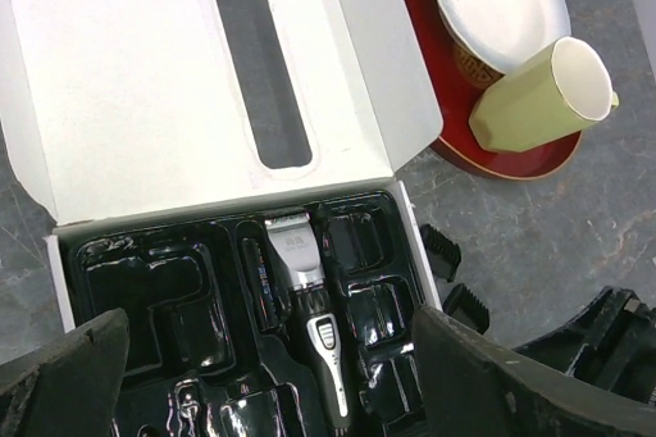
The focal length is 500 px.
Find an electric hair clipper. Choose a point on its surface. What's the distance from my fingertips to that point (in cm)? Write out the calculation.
Where the fingertips would meet: pixel (269, 318), depth ≈ 14.9 cm
Electric hair clipper: pixel (314, 331), depth ≈ 36.4 cm
Ahead = object depth − fingertip depth = 36.4 − 14.9 = 21.5 cm
Right of the fingertips ≈ 3.0 cm
Down from the fingertips ≈ 3.6 cm
Straight-line distance = √(ahead² + right² + down²) = √(21.5² + 3.0² + 3.6²) = 22.0 cm
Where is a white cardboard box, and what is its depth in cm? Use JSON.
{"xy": [121, 105], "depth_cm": 32.8}
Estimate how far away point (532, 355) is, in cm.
37.3
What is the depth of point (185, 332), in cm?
33.9
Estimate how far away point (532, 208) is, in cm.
56.2
